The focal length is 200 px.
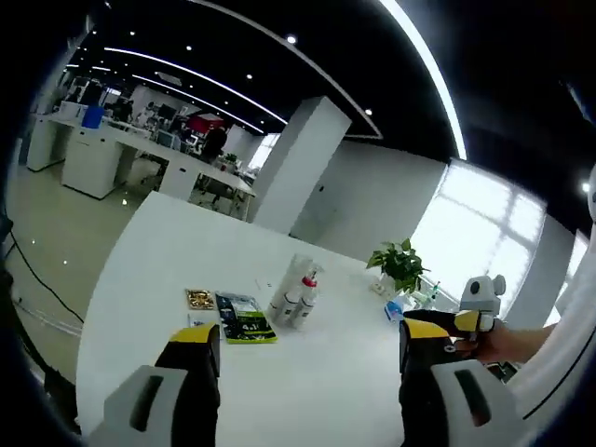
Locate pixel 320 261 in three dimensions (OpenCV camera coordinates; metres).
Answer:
(0.086, 0.148, 1.166)

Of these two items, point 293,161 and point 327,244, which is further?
point 327,244

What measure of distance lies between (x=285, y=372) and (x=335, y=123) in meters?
3.096

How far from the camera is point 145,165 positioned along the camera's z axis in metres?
2.964

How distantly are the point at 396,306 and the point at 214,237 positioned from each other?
34.46 inches

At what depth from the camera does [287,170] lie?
268.8 cm

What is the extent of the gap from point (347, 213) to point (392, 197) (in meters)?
0.800

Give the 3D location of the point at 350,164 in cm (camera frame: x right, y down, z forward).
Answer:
(82.1, -133.5, 342.6)

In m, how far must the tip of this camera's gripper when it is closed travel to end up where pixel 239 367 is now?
0.266

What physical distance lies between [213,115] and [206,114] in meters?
0.307

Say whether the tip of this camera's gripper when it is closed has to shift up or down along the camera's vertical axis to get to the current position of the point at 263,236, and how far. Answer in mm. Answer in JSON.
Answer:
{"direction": "up", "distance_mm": 52}

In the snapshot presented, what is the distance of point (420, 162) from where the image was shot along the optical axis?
8.130 feet

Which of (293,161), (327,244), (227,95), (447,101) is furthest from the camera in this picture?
(227,95)

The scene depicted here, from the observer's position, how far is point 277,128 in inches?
193.48

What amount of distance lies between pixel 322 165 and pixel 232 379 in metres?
2.995

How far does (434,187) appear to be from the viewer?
7.446 ft

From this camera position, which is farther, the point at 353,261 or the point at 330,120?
the point at 330,120

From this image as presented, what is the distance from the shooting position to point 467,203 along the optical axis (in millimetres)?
1893

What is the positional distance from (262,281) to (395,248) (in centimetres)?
96.6

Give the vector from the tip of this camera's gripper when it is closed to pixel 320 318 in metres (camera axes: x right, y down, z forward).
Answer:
(0.048, 0.207, 0.452)

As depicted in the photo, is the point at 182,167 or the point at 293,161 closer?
the point at 182,167

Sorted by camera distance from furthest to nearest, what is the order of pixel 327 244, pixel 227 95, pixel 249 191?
pixel 227 95, pixel 327 244, pixel 249 191

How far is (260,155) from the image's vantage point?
492.2 cm

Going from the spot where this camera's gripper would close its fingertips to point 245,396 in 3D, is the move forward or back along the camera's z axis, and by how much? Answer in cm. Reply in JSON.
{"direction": "forward", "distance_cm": 10.2}

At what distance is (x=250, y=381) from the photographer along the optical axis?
0.262 m

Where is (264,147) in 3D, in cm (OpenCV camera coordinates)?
(-112.8, -241.3, 489.6)

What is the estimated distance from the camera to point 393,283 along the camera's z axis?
1.076 metres
